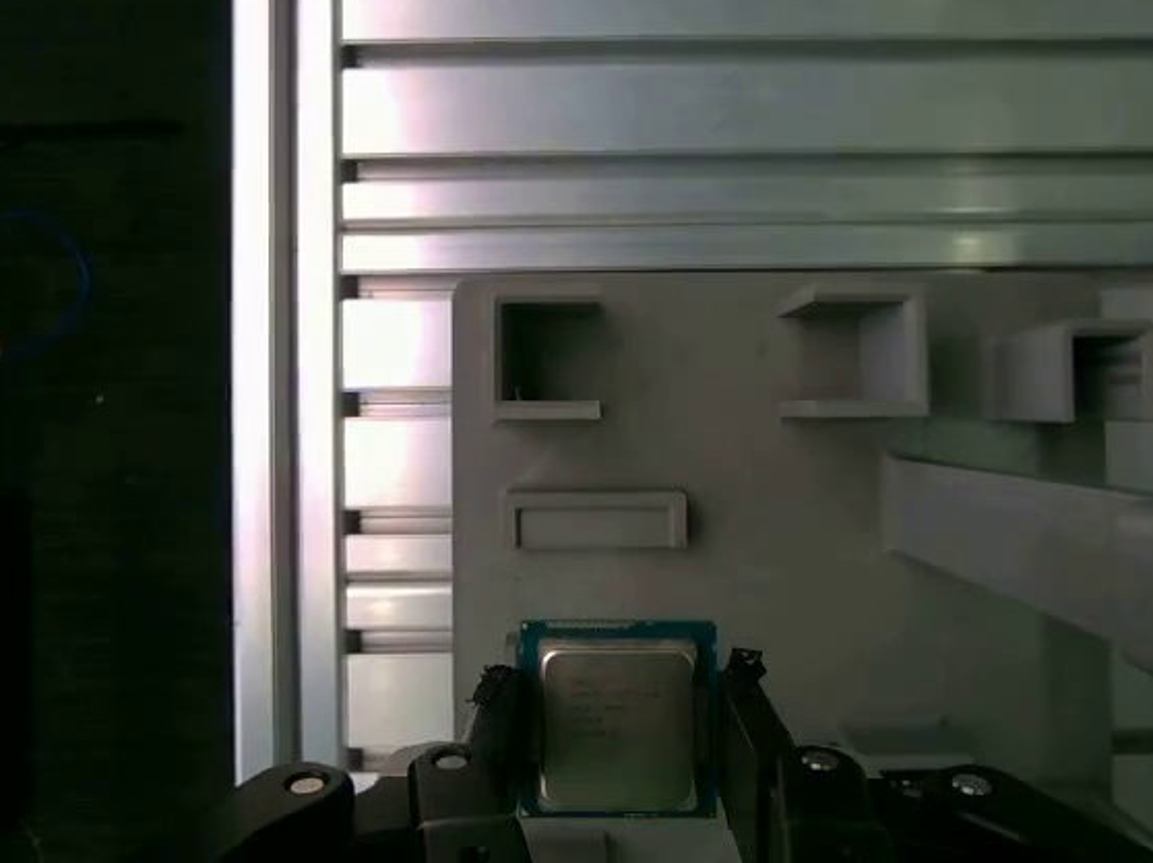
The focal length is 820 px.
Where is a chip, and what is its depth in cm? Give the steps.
Location: (625, 688)
Edge pixels: (617, 624), (617, 814)
Span in the image = 814 − 624 = 190 px
Actual span ≈ 3.5 cm
Depth = focal length × actual span ÷ span in the image = 820 × 3.5 ÷ 190 = 15.1 cm
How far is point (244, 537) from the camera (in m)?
0.276
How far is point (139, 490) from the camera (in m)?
1.120
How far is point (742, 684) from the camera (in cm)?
14.5
